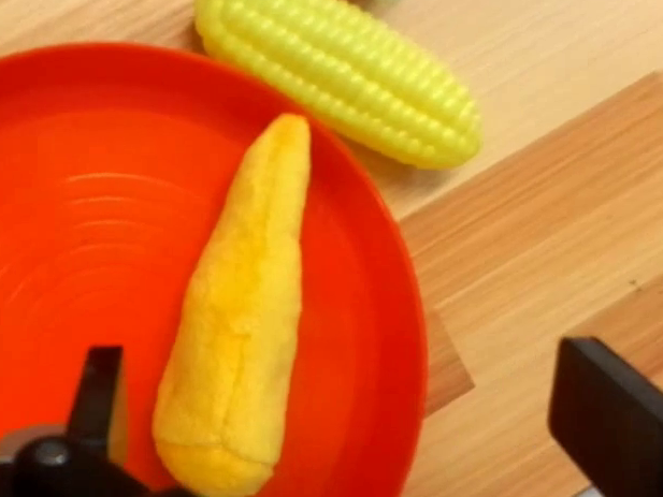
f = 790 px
The distance between the camera and point [562, 238] comes out to 265 mm.
Seen from the camera, point [510, 378] lies at a depth of 260 mm.
Seen from the camera, point [70, 386] lies at a depth of 220 mm.
The photo places point [446, 223] at a depth of 254 mm.
Point [307, 70] has a depth from the camera of 216 mm.
